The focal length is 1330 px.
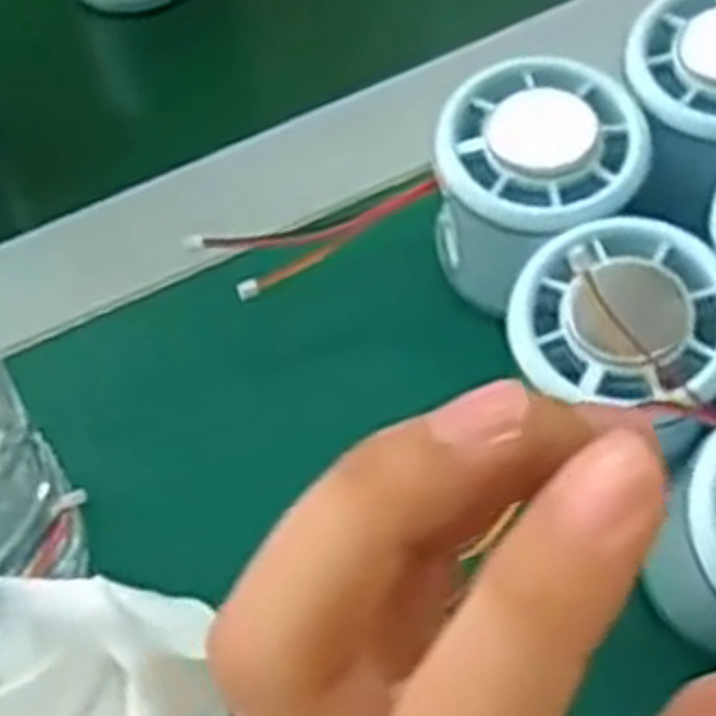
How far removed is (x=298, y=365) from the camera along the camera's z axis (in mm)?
403

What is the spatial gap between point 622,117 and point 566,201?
0.099ft

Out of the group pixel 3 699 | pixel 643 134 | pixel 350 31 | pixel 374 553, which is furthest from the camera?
pixel 350 31

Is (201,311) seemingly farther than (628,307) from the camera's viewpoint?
Yes

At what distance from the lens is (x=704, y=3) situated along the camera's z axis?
1.268 feet

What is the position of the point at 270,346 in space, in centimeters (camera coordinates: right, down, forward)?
(-2.6, -0.4, 39.7)

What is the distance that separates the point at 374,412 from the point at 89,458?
0.302ft

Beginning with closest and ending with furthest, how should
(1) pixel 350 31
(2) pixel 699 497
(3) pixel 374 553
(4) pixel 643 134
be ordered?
(3) pixel 374 553
(2) pixel 699 497
(4) pixel 643 134
(1) pixel 350 31

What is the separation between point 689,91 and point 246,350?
5.69 inches

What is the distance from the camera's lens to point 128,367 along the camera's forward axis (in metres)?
0.375

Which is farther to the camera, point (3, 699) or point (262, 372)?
point (262, 372)

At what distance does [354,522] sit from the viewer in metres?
0.166

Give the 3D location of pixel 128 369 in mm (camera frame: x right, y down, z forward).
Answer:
(-65, 3, 375)

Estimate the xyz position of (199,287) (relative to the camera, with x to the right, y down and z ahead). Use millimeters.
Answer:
(-46, -20, 382)

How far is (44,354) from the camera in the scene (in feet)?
1.178

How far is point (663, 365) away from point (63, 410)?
16.1 cm

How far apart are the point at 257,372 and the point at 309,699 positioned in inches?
9.10

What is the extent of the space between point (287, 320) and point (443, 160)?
0.070 meters

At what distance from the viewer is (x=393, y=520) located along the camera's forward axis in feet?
0.543

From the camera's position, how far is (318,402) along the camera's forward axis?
409 mm

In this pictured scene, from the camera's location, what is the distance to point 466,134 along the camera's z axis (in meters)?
0.368

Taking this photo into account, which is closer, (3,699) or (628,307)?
(3,699)

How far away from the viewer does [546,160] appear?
361mm
